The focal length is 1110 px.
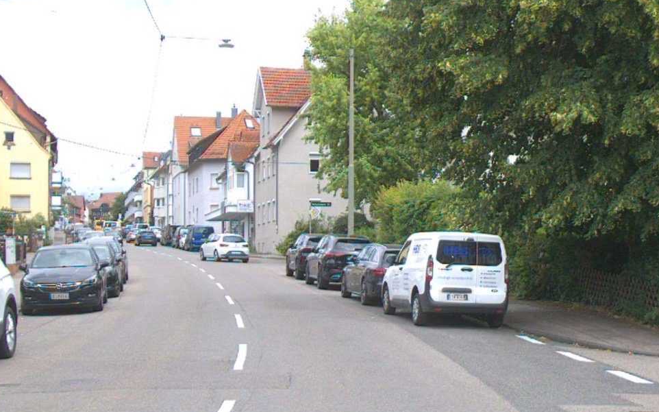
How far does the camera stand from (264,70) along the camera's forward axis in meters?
78.5

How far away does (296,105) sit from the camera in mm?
76200

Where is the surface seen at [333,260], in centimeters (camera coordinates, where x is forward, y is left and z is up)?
(3287, -11, -155)

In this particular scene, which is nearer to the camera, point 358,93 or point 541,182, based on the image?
point 541,182

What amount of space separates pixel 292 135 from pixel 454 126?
51.8 m

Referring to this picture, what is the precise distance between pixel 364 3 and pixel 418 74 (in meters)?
34.5

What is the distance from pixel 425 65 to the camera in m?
22.6

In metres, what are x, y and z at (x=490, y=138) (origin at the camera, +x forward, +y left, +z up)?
(22.40, -3.29, 1.32)

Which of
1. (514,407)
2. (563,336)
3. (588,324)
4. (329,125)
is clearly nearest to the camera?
(514,407)

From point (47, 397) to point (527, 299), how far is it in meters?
17.7

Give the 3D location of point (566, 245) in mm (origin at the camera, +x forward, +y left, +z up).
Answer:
(25715, -5559, -888)

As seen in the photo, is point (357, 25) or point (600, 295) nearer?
point (600, 295)

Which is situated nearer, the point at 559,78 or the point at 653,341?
the point at 653,341

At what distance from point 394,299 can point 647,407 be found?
12942mm

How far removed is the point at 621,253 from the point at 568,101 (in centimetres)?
561

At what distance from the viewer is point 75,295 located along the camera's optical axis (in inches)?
970

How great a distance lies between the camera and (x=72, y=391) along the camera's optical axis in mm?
12164

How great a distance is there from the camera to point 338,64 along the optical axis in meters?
58.4

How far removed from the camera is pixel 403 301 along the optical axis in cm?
2311

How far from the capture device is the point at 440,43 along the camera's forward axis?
23.0 m

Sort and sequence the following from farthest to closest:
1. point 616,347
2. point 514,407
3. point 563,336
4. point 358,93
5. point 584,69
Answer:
1. point 358,93
2. point 584,69
3. point 563,336
4. point 616,347
5. point 514,407

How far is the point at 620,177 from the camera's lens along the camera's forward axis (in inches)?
809

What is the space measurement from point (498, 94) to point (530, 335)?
181 inches
